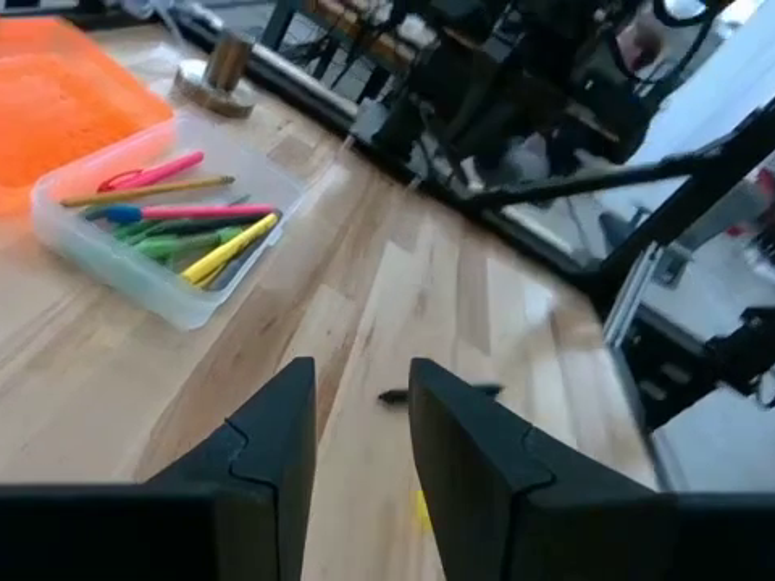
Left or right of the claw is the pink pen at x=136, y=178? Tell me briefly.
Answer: To reach the pink pen at x=136, y=178, the hand has to go left.
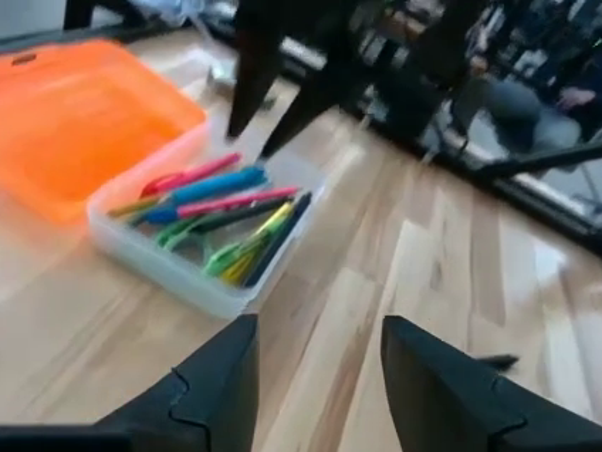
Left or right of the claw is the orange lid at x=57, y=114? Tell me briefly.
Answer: To reach the orange lid at x=57, y=114, the hand has to go left.
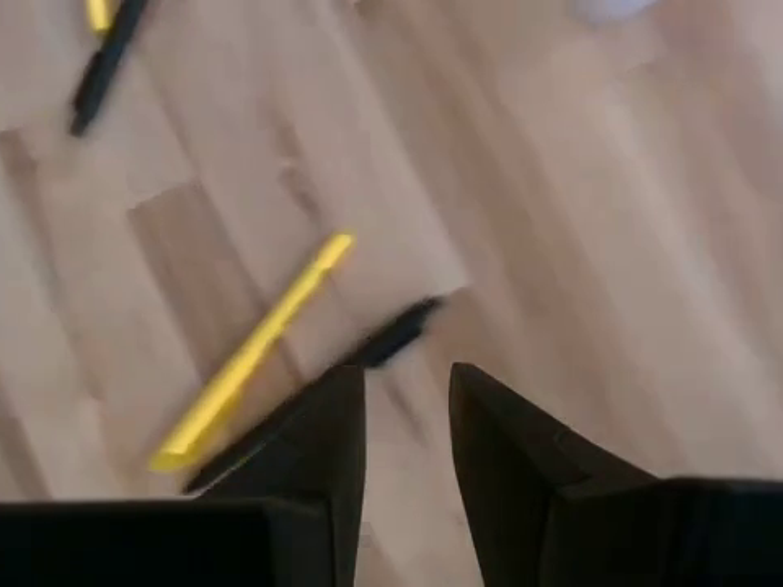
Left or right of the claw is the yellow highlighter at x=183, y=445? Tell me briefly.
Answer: To reach the yellow highlighter at x=183, y=445, the hand has to go left.
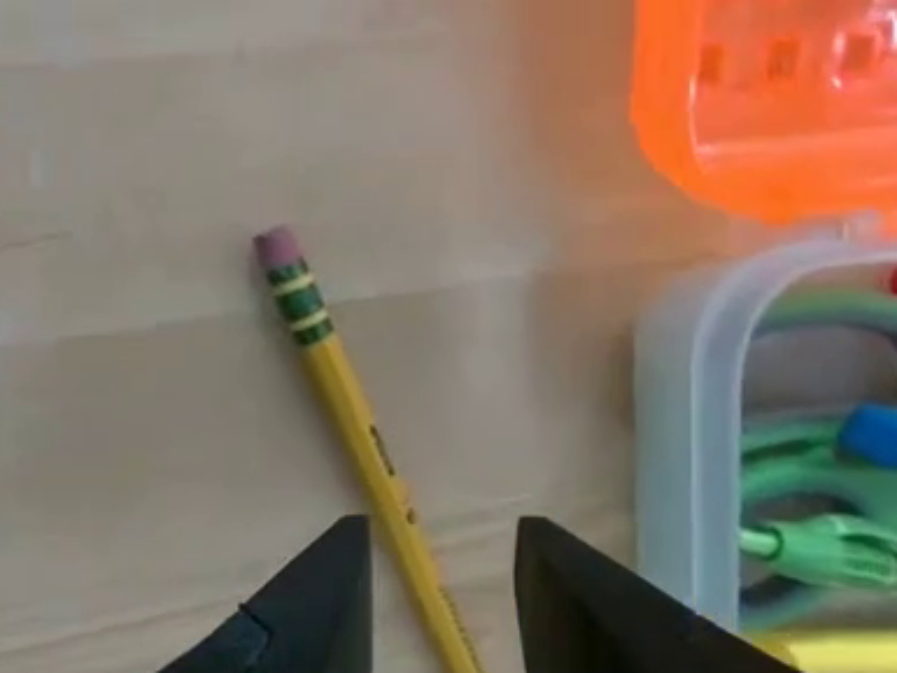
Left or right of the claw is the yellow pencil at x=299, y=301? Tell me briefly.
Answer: To reach the yellow pencil at x=299, y=301, the hand has to go left.
